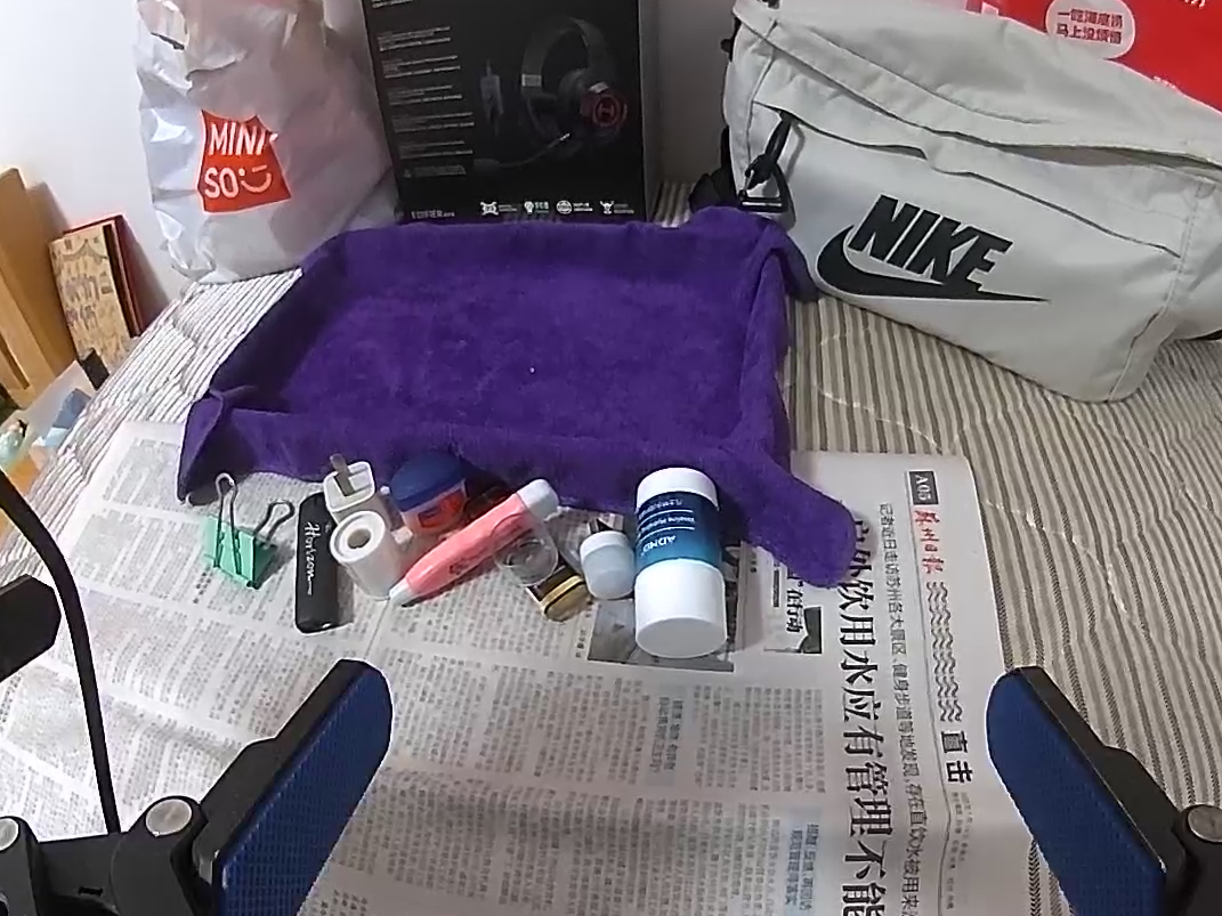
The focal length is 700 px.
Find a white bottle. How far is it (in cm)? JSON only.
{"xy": [678, 501], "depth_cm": 29.3}
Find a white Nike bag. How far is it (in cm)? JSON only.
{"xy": [995, 187], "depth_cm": 34.5}
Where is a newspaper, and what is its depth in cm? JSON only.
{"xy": [628, 908], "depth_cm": 20.8}
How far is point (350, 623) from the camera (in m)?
0.290
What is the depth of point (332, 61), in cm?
42.4
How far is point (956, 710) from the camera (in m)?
0.256
